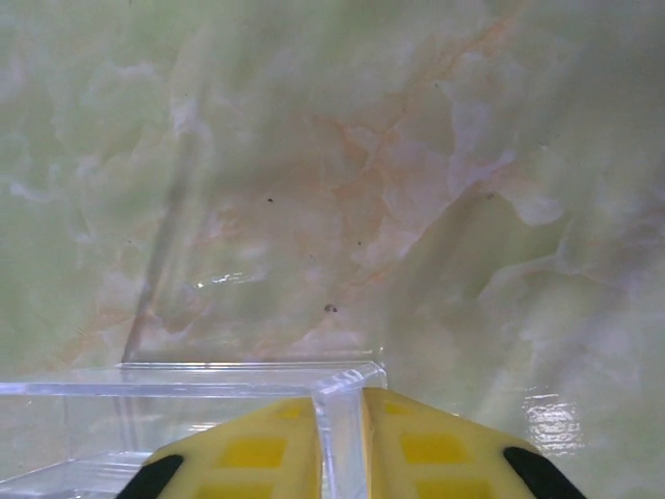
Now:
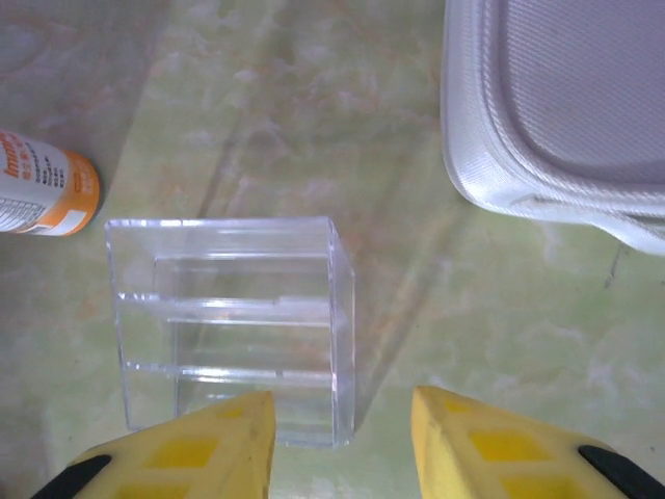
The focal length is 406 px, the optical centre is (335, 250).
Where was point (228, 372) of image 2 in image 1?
out of view
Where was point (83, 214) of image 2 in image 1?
out of view
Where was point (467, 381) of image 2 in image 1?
[47, 178]
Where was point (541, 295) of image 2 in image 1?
[94, 28]
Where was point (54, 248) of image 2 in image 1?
out of view
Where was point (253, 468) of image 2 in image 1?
on the gripper
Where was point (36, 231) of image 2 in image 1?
out of view
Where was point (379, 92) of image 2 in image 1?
out of view
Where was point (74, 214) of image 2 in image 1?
out of view
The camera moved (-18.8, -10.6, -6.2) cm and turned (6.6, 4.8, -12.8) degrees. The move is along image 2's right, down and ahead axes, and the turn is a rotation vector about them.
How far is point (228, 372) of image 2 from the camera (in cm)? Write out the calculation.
Match in image 1: out of view, so can't triangulate
Depth ≈ 23.3 cm
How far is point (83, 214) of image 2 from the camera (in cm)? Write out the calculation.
Match in image 1: out of view, so can't triangulate
Depth ≈ 23.7 cm
